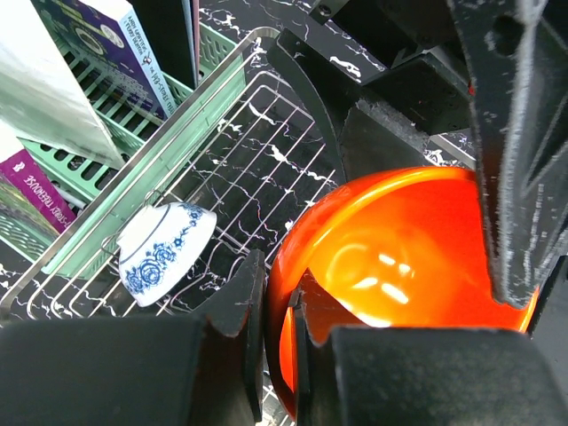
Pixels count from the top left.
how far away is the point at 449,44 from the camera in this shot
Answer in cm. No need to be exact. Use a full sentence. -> The z-distance from the camera to the point at 449,44 is 14 centimetres.
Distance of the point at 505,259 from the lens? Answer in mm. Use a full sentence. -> In this image, the depth of the point at 505,259 is roughly 103 millimetres.
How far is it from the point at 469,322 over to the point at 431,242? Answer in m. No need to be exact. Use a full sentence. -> Going straight from the point at 469,322 to the point at 431,242 covers 0.04 metres.
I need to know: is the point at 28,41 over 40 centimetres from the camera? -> No.
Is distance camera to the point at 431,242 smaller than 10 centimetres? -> No.
